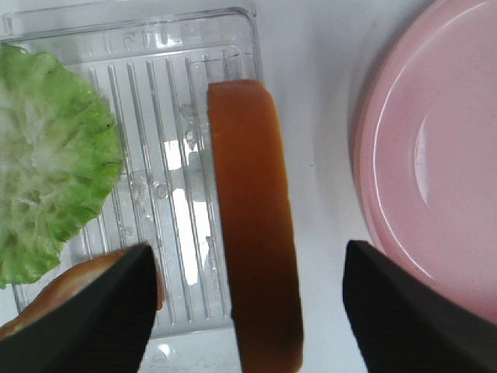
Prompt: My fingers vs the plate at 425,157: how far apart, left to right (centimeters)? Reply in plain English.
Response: Lining my fingers up with the plate at 425,157 takes a sideways move of 10.8 cm to the right.

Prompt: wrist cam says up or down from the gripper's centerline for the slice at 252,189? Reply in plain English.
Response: Seen from the hand camera, aiming at the slice at 252,189 calls for a shift up.

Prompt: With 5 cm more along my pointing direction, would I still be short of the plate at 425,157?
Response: Yep

